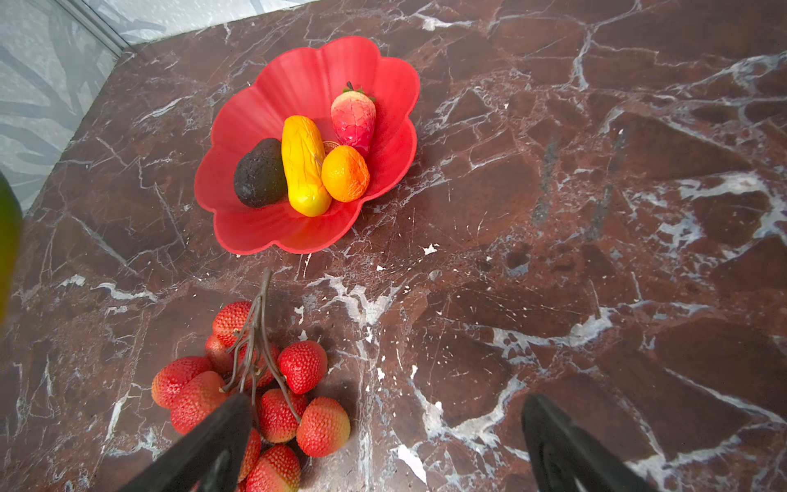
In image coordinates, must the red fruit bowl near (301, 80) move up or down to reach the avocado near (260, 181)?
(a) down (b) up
(a) down
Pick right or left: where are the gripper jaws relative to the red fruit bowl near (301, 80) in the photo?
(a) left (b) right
(b) right
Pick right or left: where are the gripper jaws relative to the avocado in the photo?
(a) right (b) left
(a) right
